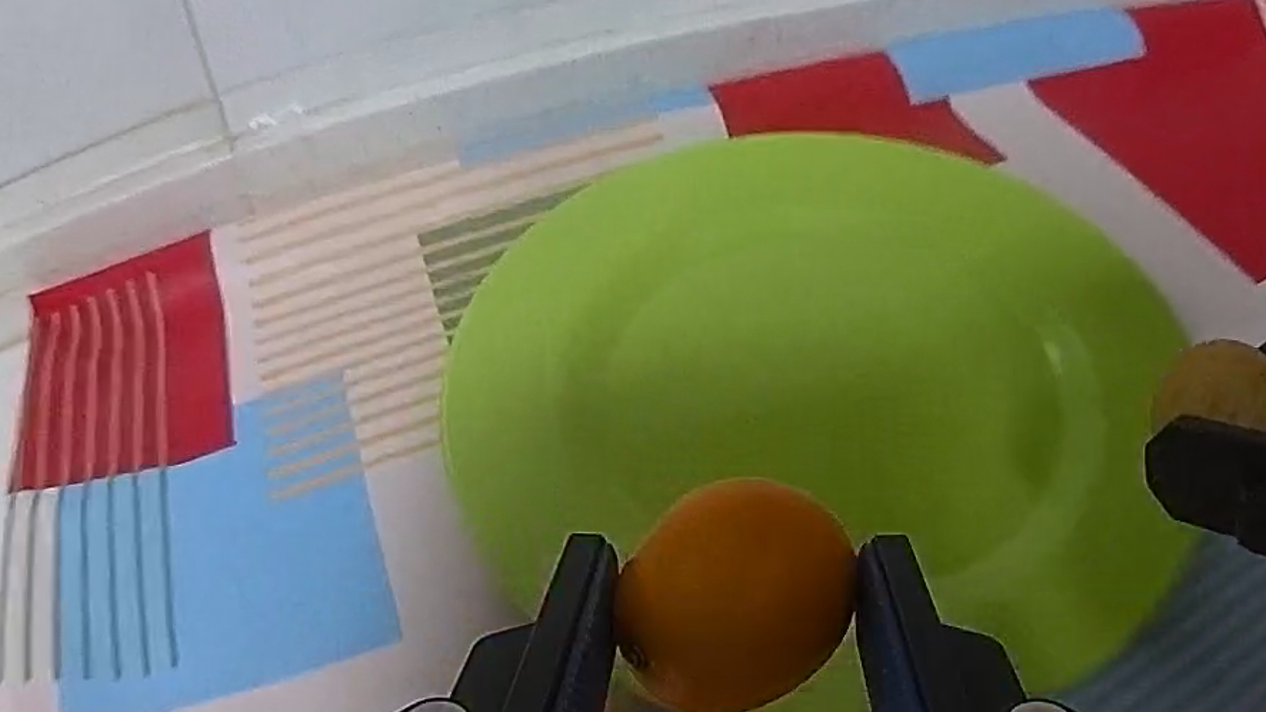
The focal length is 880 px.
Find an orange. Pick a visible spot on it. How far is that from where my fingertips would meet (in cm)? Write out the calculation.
Where the fingertips would meet: pixel (734, 564), depth ≈ 13.1 cm
Orange: pixel (742, 588), depth ≈ 10.6 cm
Forward = object depth − fingertip depth = 10.6 − 13.1 = -2.5 cm
Right of the fingertips ≈ 0.1 cm
Down from the fingertips ≈ -0.3 cm
Distance = √(forward² + right² + down²) = √((-2.5)² + 0.1² + (-0.3)²) = 2.5 cm
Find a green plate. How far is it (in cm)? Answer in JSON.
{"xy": [892, 329], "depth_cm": 27.1}
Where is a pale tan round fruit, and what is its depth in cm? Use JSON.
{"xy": [1226, 381], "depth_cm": 13.8}
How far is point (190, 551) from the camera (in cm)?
21.4
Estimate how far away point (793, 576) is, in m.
0.11
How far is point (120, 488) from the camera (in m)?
0.22
